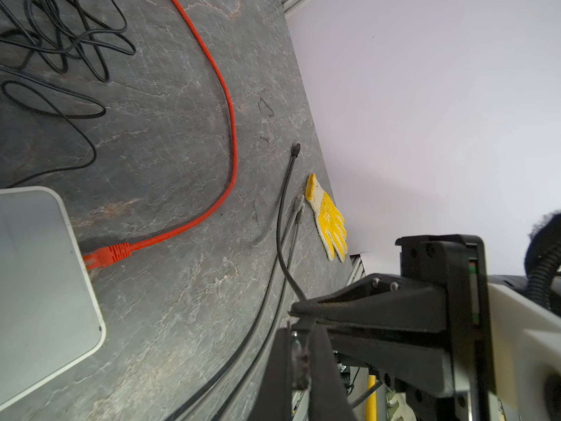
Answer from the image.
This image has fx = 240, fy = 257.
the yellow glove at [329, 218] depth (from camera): 56.6cm
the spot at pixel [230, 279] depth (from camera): 29.1cm
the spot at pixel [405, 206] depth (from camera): 64.6cm
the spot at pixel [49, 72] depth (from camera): 18.7cm
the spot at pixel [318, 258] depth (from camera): 49.6cm
